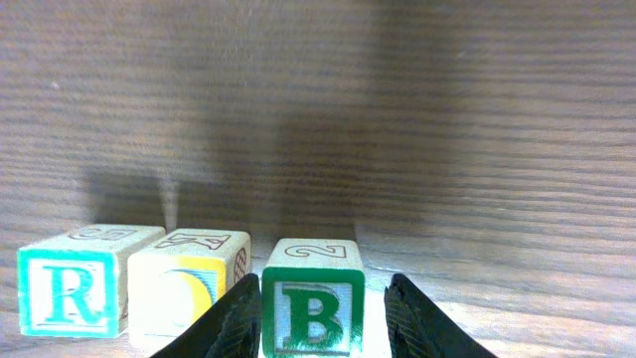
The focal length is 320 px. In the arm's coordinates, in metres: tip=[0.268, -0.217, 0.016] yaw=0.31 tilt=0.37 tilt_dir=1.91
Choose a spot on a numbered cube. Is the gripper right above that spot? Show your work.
Numbered cube: at (312, 272)
Spot straight below the gripper: (317, 293)
Error right in the image ~ -0.001 m
Error up in the image ~ 0.007 m
Image right, in the arm's axes = (cos(yaw), sin(yaw)) = (cos(0.31), sin(0.31)) = (0.952, 0.305)
Image up, in the arm's axes = (-sin(yaw), cos(yaw)) = (-0.305, 0.952)
Move = error right * image right + error up * image up = -0.001 * (0.952, 0.305) + 0.007 * (-0.305, 0.952) = (-0.003, 0.006) m
Target = tip + move = (0.268, -0.217) + (-0.003, 0.006) = (0.265, -0.211) m
Distance to move = sqrt((-0.003)**2 + 0.006**2) = 0.007 m
Lined up (within 0.02 m)? 0.007 < 0.02, so yes
